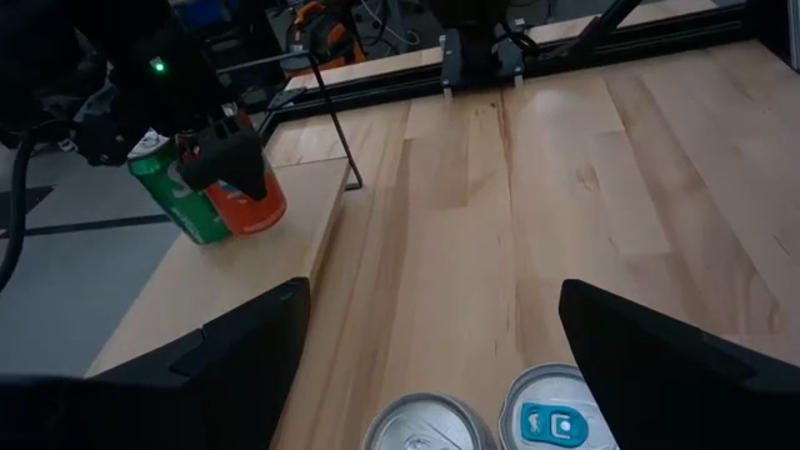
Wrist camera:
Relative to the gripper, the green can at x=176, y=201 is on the left.
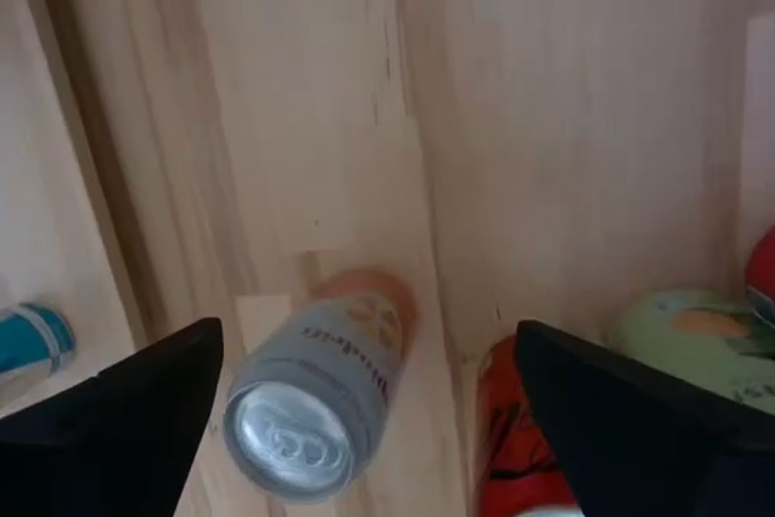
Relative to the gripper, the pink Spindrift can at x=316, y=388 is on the left.
